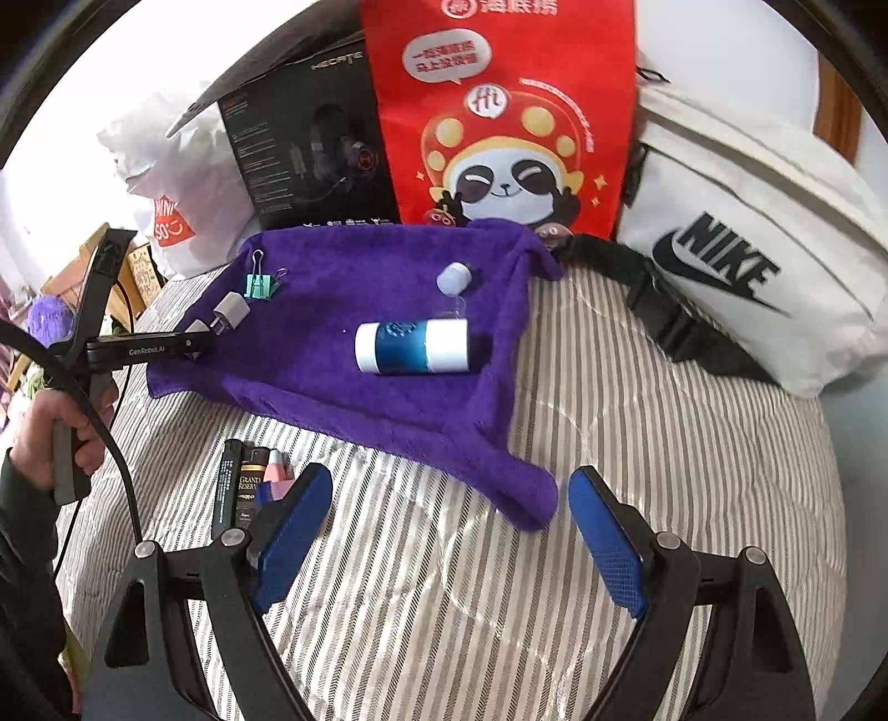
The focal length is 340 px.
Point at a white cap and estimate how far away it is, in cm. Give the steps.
Location: (454, 277)
Opposite edges: (441, 292), (467, 267)
Apparent size = √((467 − 441)² + (292 − 267)²) = 36 px
Real size ≈ 3.0 cm
Distance from the camera = focal length × real size ÷ apparent size = 340 × 3.0 ÷ 36 = 28.3 cm
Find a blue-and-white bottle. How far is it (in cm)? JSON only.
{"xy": [411, 346], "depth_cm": 21.9}
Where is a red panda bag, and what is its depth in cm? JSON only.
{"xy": [498, 121], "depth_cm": 23.3}
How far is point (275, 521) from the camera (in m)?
0.075
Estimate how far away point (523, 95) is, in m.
0.209
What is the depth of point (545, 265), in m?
0.281
